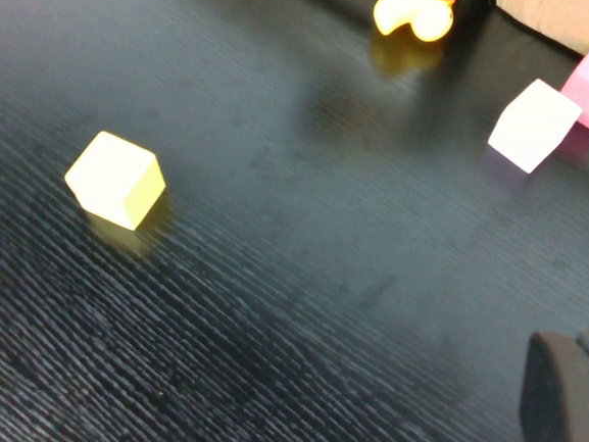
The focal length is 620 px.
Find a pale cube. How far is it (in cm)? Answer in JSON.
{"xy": [533, 126], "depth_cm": 37.6}
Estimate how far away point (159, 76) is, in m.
0.42
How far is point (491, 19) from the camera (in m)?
0.47
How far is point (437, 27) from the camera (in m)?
0.43
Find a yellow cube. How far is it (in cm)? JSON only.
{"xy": [114, 179], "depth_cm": 33.8}
